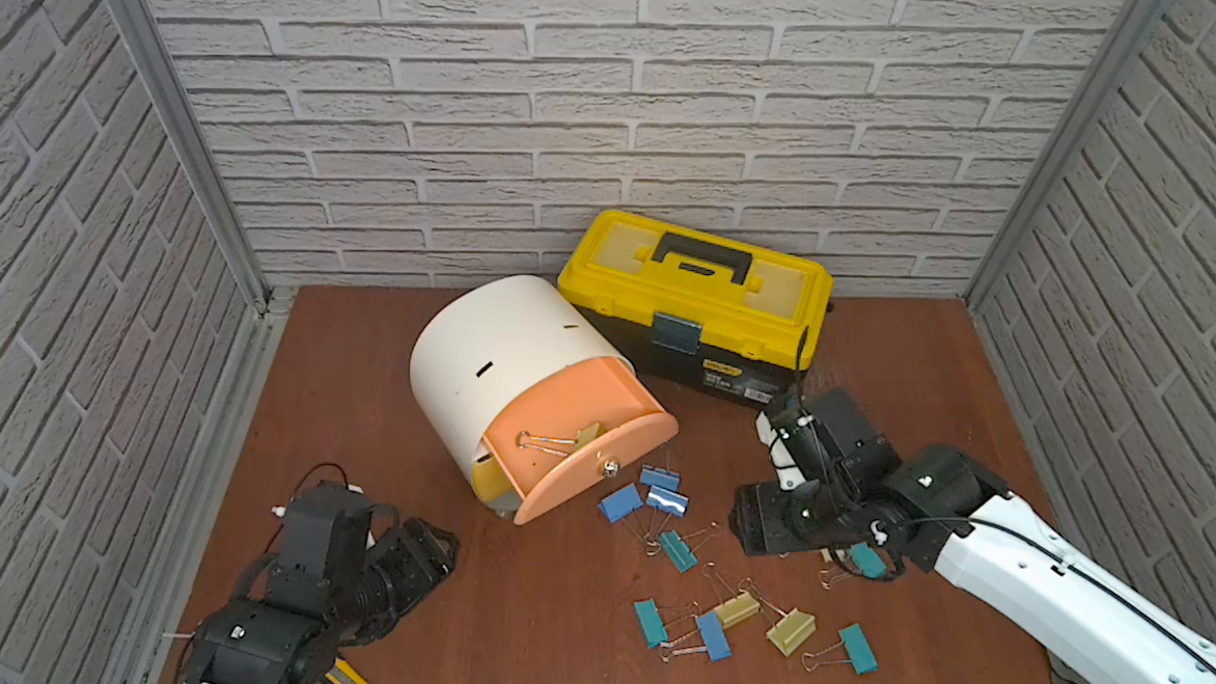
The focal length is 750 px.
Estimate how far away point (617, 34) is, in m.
0.937
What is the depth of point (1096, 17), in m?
0.918
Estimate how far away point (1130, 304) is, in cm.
91.8
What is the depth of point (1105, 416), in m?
0.963
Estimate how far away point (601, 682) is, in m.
0.855
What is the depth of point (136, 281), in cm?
92.7
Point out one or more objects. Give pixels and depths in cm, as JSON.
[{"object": "blue binder clip shiny", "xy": [670, 501], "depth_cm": 98.0}, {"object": "teal binder clip", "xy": [851, 647], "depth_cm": 87.0}, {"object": "teal binder clip", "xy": [678, 549], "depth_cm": 94.2}, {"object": "blue binder clip", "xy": [626, 499], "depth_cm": 98.2}]
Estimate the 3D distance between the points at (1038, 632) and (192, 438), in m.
1.046
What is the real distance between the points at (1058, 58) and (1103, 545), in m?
0.627
